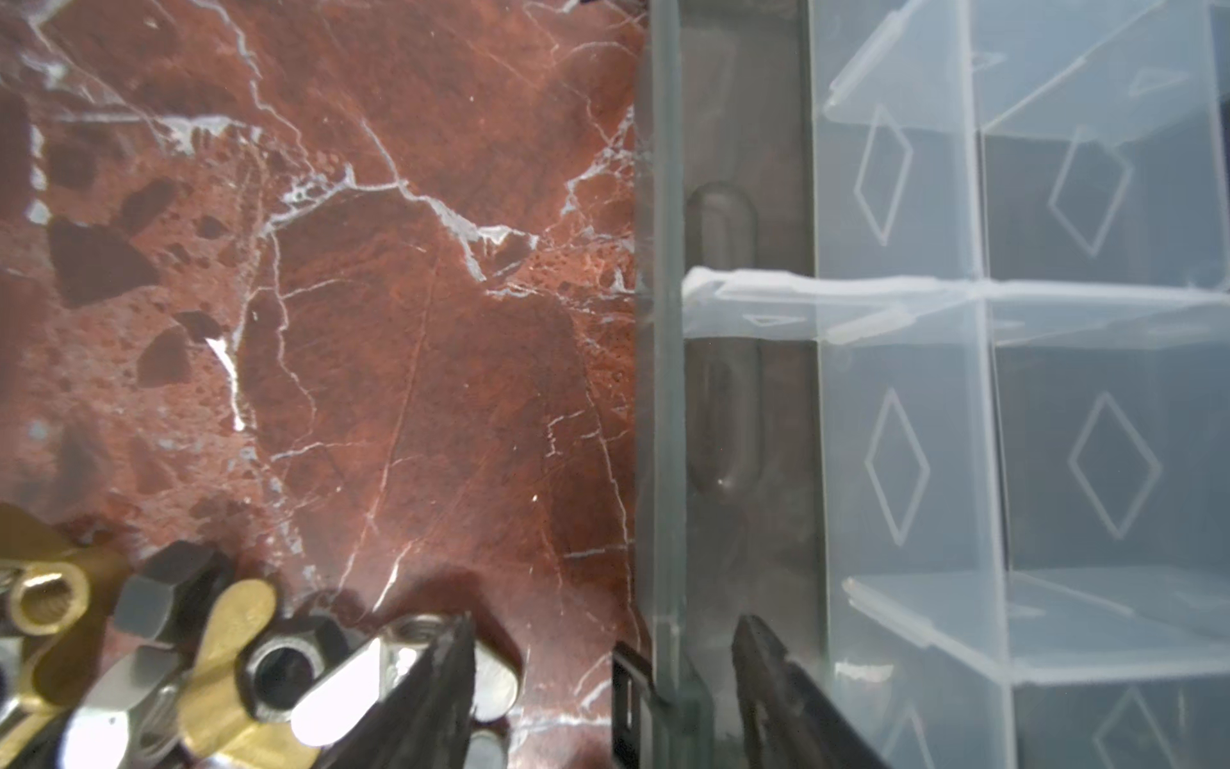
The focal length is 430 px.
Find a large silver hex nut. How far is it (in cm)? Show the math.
Location: (305, 647)
Endpoints: (262, 640), (312, 685)
Size in the image = √((312 − 262)² + (685 − 640)²) = 67 px
Actual size ≈ 1.7 cm
Distance = focal length × actual size / size in the image = 430 × 1.7 / 67 = 10.9 cm
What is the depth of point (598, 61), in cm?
14.8
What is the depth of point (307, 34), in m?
0.138
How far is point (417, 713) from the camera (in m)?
0.062
